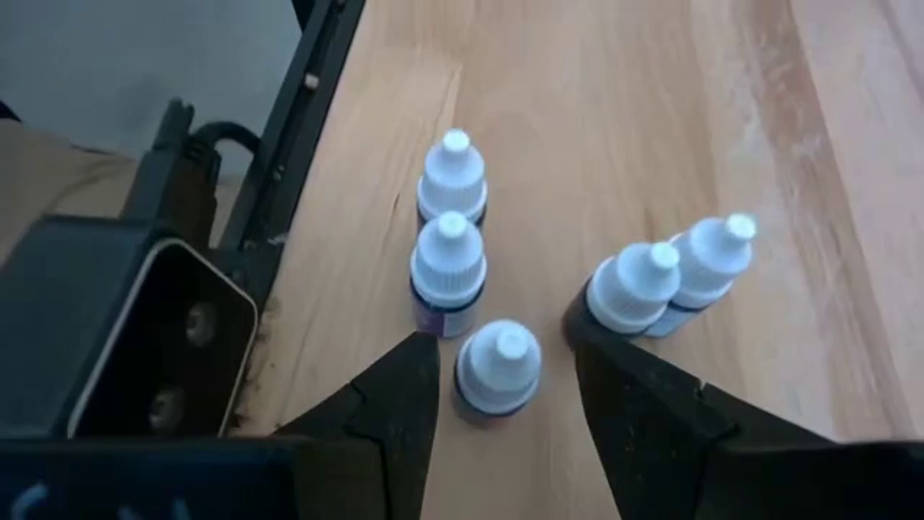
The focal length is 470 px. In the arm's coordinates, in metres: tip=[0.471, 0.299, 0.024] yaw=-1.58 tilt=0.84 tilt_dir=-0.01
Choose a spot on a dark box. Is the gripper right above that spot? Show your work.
Dark box: at (130, 340)
Going straight down, the gripper lands at: (510, 341)
Offset right in the image ≈ -0.069 m
Offset up in the image ≈ -0.010 m
Image right, in the arm's axes = (cos(yaw), sin(yaw)) = (cos(-1.58), sin(-1.58)) = (-0.009, -1.000)
Image up, in the arm's axes = (-sin(yaw), cos(yaw)) = (1.000, -0.009)
Move = offset right · image right + offset up · image up = -0.069 · (-0.009, -1.000) + (-0.010) · (1.000, -0.009) = (-0.009, 0.069) m
Target = tip + move = (0.471, 0.299) + (-0.009, 0.069) = (0.462, 0.368) m
Length of the move = √((-0.009)² + 0.069²) = 0.070 m
Lined up (within 0.02 m)? 0.070 ≥ 0.02, so no
